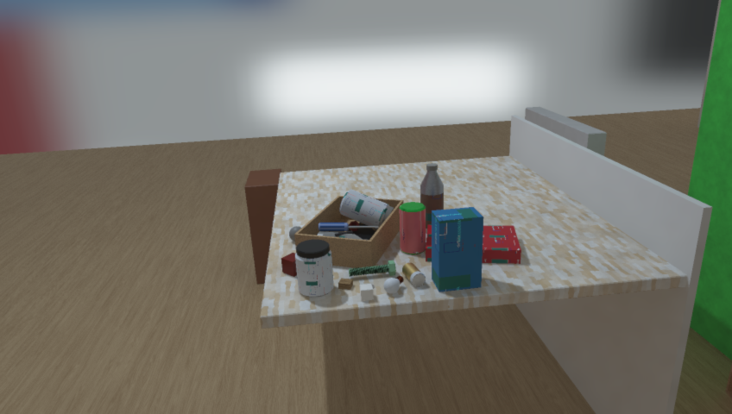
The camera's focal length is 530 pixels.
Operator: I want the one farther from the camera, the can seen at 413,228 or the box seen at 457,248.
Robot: the can
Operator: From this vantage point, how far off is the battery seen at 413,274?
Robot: 1.19 m
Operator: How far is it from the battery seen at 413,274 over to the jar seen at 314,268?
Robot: 0.22 m
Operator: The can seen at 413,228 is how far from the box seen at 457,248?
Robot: 0.21 m
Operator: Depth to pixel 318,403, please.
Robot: 1.76 m
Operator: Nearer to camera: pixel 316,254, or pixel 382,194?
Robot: pixel 316,254
